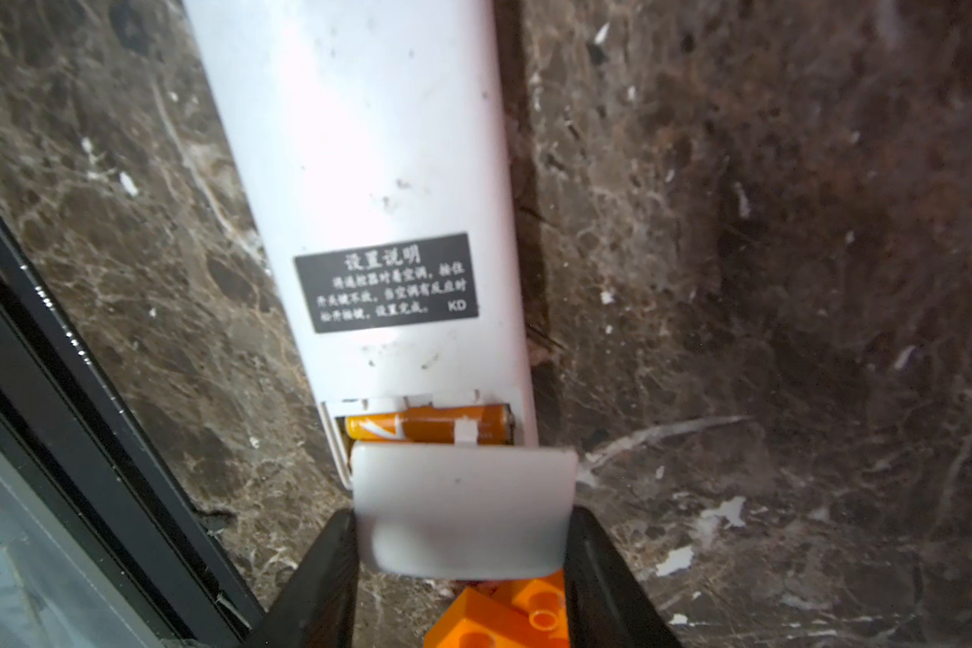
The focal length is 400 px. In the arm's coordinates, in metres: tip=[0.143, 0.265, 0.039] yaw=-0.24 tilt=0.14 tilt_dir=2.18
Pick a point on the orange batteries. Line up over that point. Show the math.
Orange batteries: at (427, 424)
Going straight down, the gripper lands at: (452, 533)
Error right in the picture ≈ -0.007 m
Error up in the picture ≈ 0.021 m
Picture right, in the arm's axes = (cos(yaw), sin(yaw)) = (cos(-0.24), sin(-0.24)) = (0.971, -0.238)
Picture up, in the arm's axes = (-sin(yaw), cos(yaw)) = (0.238, 0.971)
Move = error right × picture right + error up × picture up = -0.007 × (0.971, -0.238) + 0.021 × (0.238, 0.971) = (-0.002, 0.022) m
New position = tip + move = (0.143, 0.265) + (-0.002, 0.022) = (0.141, 0.287) m
Length of the move = √((-0.002)² + 0.022²) = 0.022 m
Lined up before moving (within 0.02 m)? 0.022 ≥ 0.02, so no
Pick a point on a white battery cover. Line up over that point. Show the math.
White battery cover: at (462, 508)
Going straight down, the gripper lands at: (452, 533)
Error right in the picture ≈ 0.002 m
Error up in the picture ≈ 0.011 m
Picture right, in the arm's axes = (cos(yaw), sin(yaw)) = (cos(-0.24), sin(-0.24)) = (0.971, -0.238)
Picture up, in the arm's axes = (-sin(yaw), cos(yaw)) = (0.238, 0.971)
Move = error right × picture right + error up × picture up = 0.002 × (0.971, -0.238) + 0.011 × (0.238, 0.971) = (0.005, 0.010) m
New position = tip + move = (0.143, 0.265) + (0.005, 0.010) = (0.148, 0.275) m
Length of the move = √(0.005² + 0.010²) = 0.011 m
Lined up before moving (within 0.02 m)? 0.011 < 0.02, so yes
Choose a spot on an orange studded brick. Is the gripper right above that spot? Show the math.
Orange studded brick: at (508, 614)
Going straight down, the gripper lands at: (452, 533)
Error right in the picture ≈ 0.016 m
Error up in the picture ≈ -0.054 m
Picture right, in the arm's axes = (cos(yaw), sin(yaw)) = (cos(-0.24), sin(-0.24)) = (0.971, -0.238)
Picture up, in the arm's axes = (-sin(yaw), cos(yaw)) = (0.238, 0.971)
Move = error right × picture right + error up × picture up = 0.016 × (0.971, -0.238) + (-0.054) × (0.238, 0.971) = (0.003, -0.056) m
New position = tip + move = (0.143, 0.265) + (0.003, -0.056) = (0.146, 0.209) m
Length of the move = √(0.003² + (-0.056)²) = 0.056 m
Lined up (within 0.02 m)? 0.056 ≥ 0.02, so no
